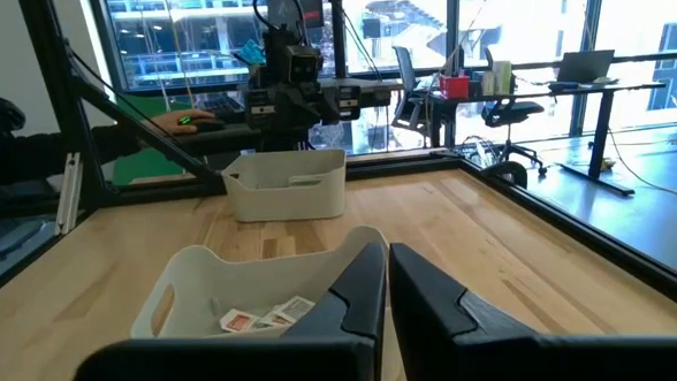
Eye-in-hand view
depth at the surface at column 449, row 16 ... 3.36 m.
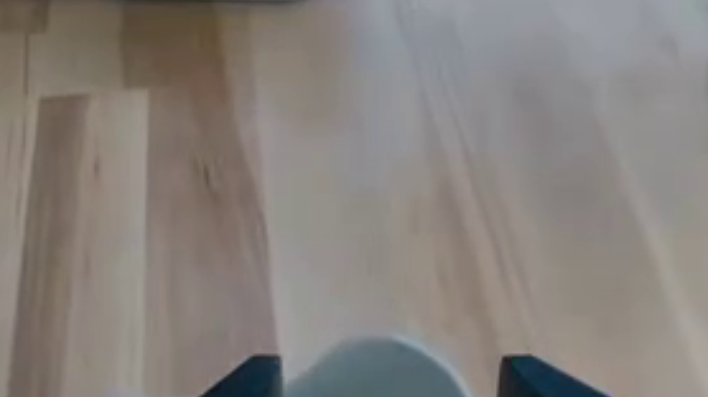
depth at the surface at column 559, row 342 ... 0.27 m.
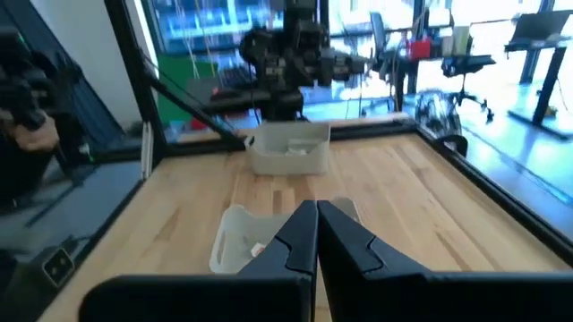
depth at the surface at column 349, row 109 ... 3.54 m.
